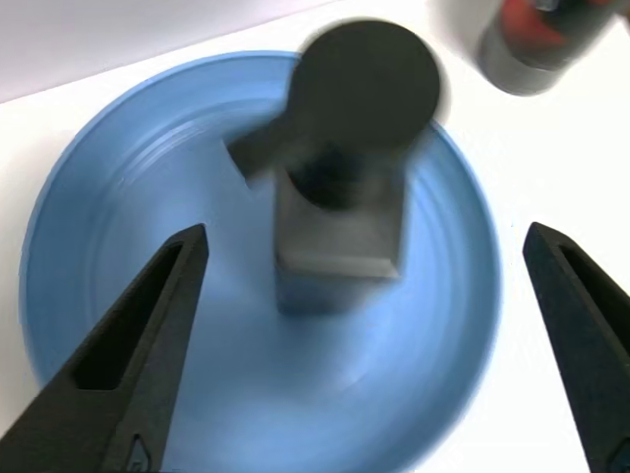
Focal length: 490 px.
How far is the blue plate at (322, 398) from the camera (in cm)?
21.4
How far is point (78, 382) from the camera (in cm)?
7.6
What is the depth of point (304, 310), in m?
0.221
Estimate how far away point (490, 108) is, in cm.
27.2
